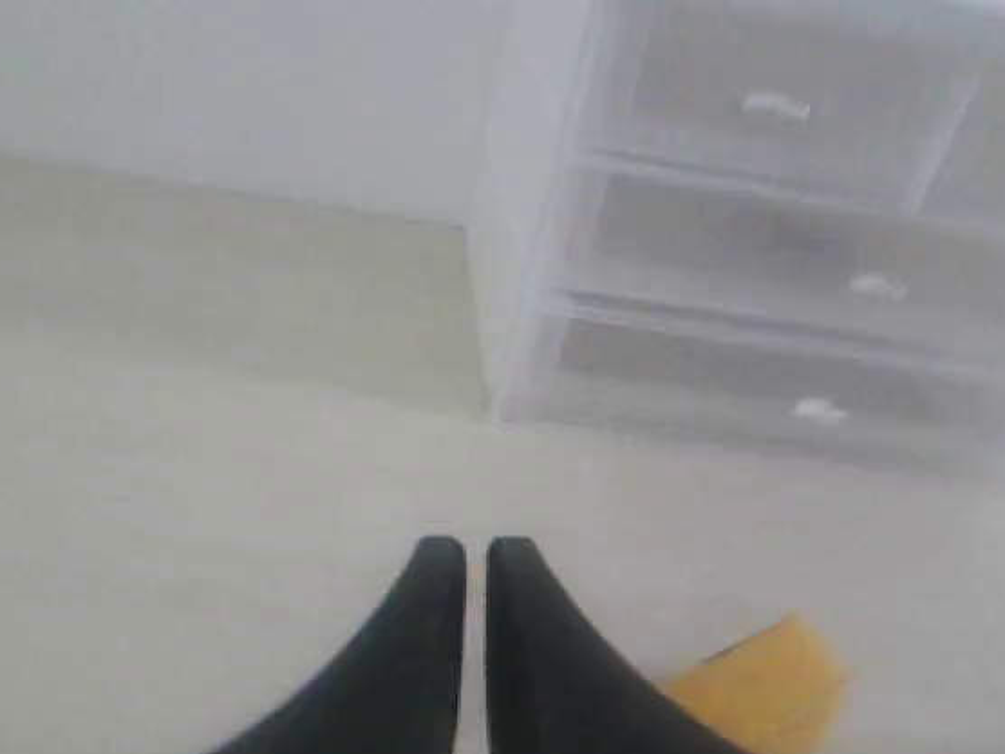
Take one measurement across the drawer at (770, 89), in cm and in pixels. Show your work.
Physical span ≈ 16.8 cm
Edges: (603, 57), (947, 124)
Apparent span = √((947 − 603)² + (124 − 57)²) = 350 px
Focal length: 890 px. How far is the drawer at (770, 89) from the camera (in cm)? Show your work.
Distance from the camera = focal length × physical span ÷ apparent span = 890 × 16.8 ÷ 350 = 42.7 cm
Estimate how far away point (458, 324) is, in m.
0.563
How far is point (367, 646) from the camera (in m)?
0.085
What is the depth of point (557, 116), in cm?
41.9
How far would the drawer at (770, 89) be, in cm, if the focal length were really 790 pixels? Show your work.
Distance from the camera = focal length × physical span ÷ apparent span = 790 × 16.8 ÷ 350 = 37.9 cm
